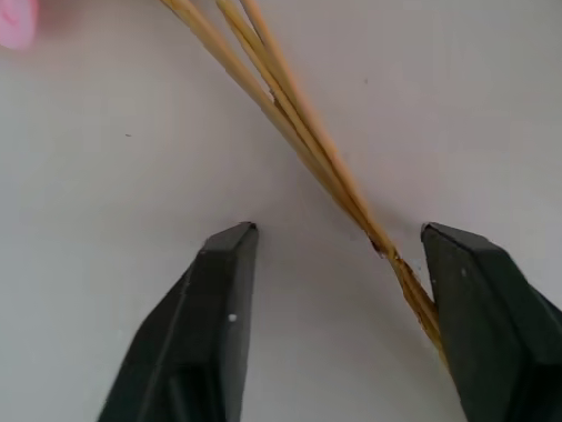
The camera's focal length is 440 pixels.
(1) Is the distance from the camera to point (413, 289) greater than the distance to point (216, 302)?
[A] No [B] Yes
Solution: B
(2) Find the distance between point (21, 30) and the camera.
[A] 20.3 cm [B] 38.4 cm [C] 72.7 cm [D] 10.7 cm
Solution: D
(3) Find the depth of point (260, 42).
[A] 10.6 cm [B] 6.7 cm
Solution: A
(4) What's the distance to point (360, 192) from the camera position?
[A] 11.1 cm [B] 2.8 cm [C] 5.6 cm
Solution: A
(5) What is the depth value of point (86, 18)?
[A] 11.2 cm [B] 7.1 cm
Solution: A
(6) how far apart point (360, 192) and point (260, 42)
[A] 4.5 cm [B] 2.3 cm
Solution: A
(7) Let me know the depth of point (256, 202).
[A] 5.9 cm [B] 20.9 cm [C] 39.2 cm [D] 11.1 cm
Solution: D
